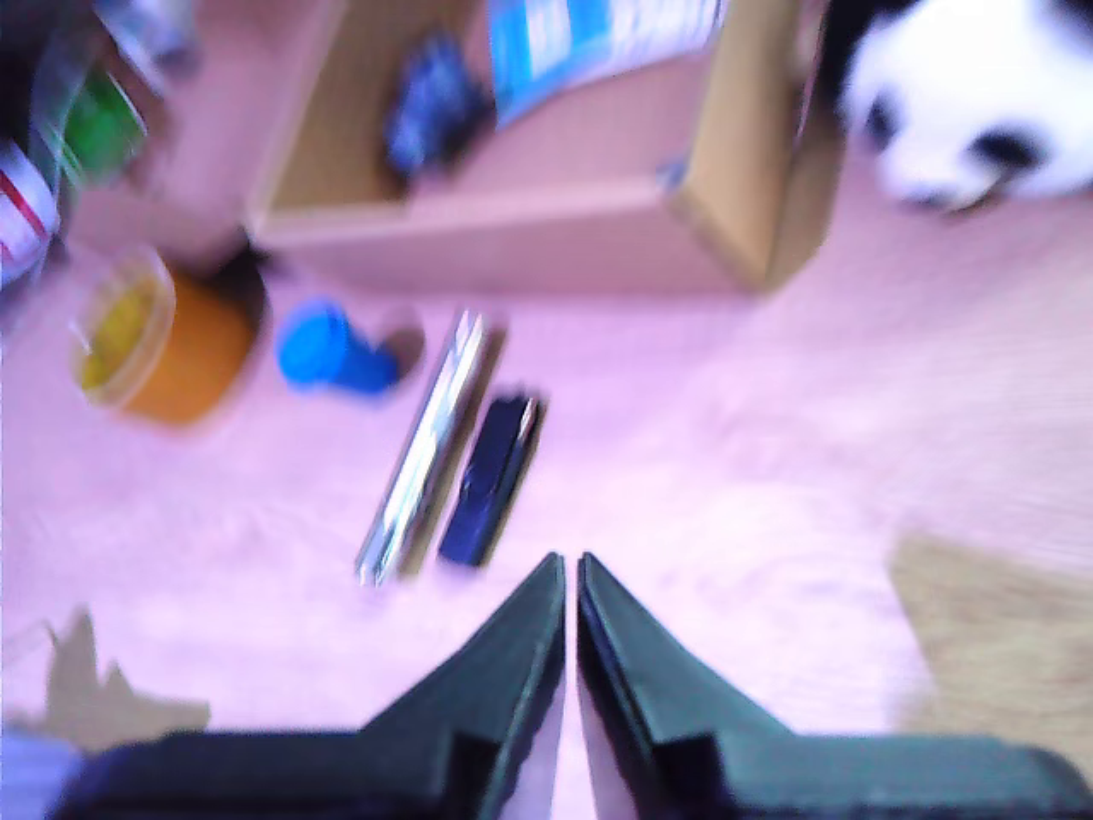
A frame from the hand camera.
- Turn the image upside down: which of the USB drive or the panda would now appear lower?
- The panda
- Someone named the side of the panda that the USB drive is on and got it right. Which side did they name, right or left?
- Left
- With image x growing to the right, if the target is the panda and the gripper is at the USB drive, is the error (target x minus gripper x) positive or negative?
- Positive
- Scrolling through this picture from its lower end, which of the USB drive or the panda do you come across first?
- The USB drive
